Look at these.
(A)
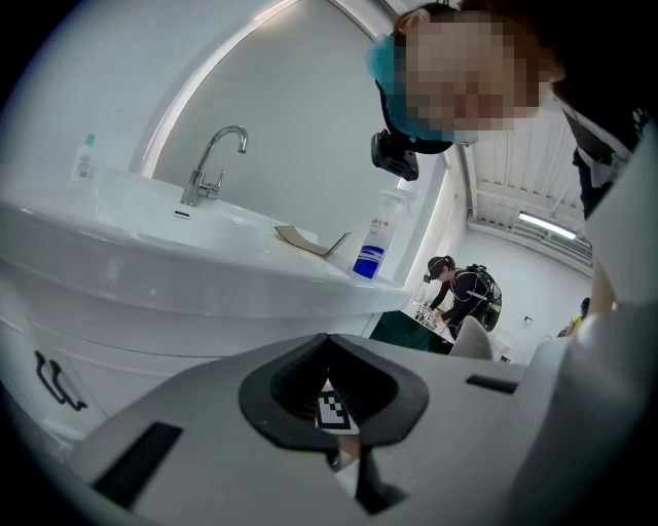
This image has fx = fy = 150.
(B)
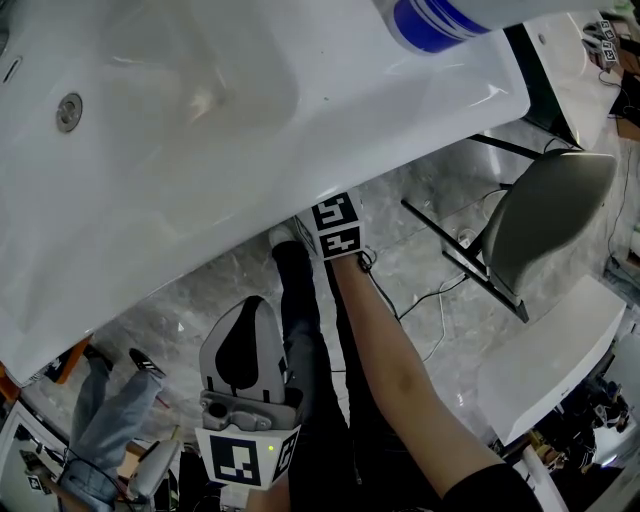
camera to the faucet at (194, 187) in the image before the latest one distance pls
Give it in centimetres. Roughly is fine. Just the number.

34

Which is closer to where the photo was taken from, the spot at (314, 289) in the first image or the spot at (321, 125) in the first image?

spot at (314, 289) in the first image

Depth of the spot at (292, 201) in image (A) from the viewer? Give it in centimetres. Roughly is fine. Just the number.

79

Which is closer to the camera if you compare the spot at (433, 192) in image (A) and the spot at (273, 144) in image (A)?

spot at (273, 144) in image (A)

